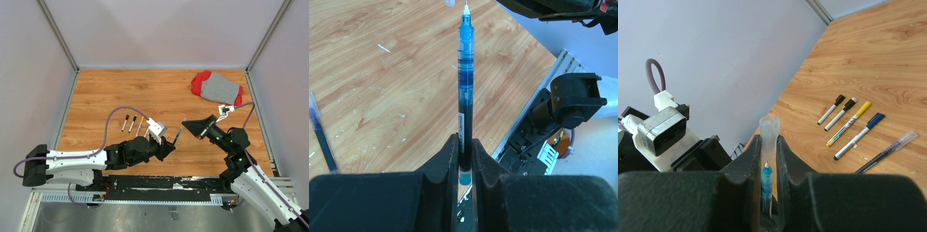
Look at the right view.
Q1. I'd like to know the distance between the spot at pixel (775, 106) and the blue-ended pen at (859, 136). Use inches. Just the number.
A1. 18.1

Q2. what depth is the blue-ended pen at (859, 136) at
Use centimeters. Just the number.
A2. 40.4

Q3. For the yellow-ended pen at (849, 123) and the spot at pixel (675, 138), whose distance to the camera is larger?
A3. yellow-ended pen at (849, 123)

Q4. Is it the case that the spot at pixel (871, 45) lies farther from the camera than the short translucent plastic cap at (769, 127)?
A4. Yep.

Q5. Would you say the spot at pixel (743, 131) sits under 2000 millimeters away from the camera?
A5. Yep.

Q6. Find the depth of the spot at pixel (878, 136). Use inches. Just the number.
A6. 14.9

